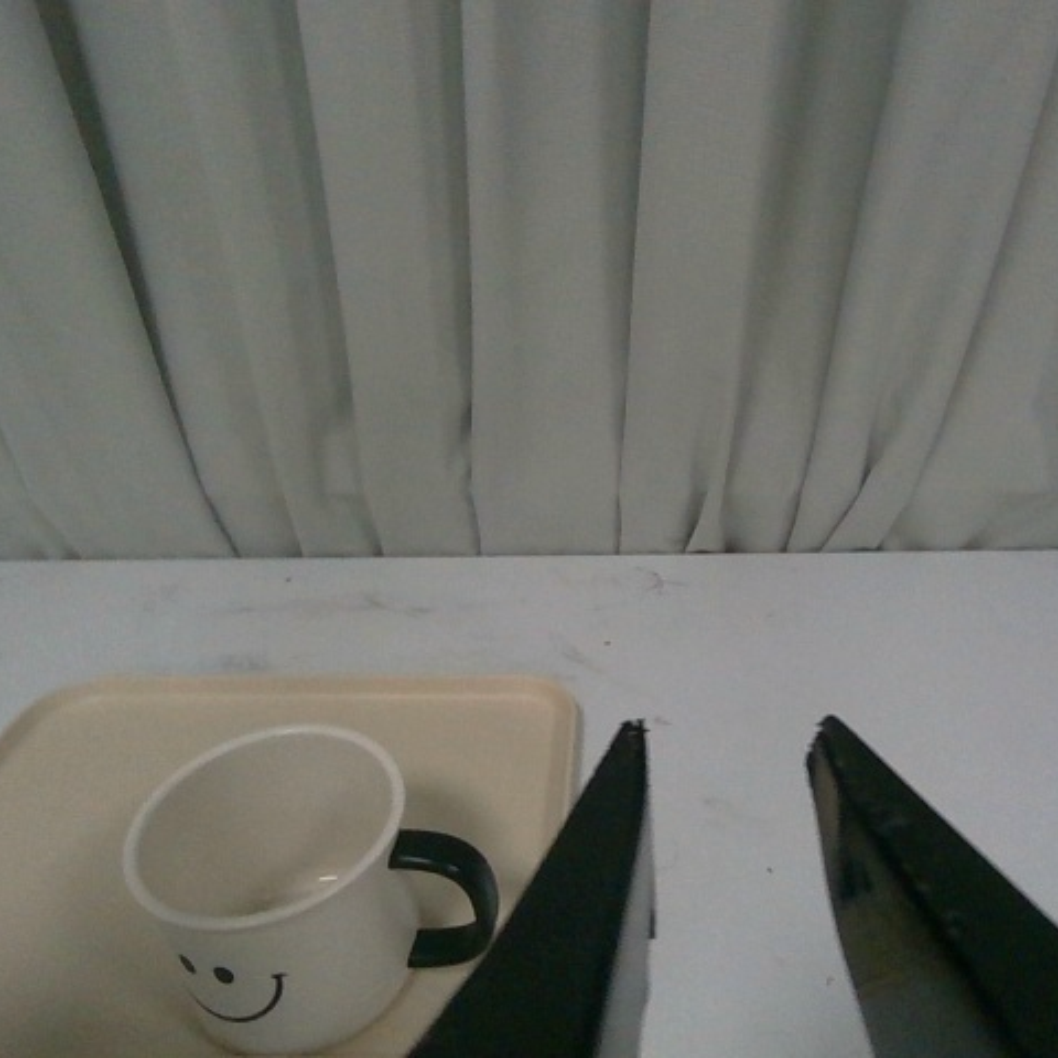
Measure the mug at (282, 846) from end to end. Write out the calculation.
Real size ≈ 11.5 cm
Endpoints: (218, 747), (384, 1006)
Size in pixels = √((384 - 218)² + (1006 - 747)²) = 308 px
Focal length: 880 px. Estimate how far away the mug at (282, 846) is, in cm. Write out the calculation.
Depth = focal length × real size / size in pixels = 880 × 11.5 / 308 = 32.9 cm
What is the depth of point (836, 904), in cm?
9.1
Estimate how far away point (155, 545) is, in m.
0.627
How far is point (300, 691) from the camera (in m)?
0.497
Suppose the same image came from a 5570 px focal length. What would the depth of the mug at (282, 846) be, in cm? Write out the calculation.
Depth = focal length × real size / size in pixels = 5570 × 11.5 / 308 = 208.0 cm
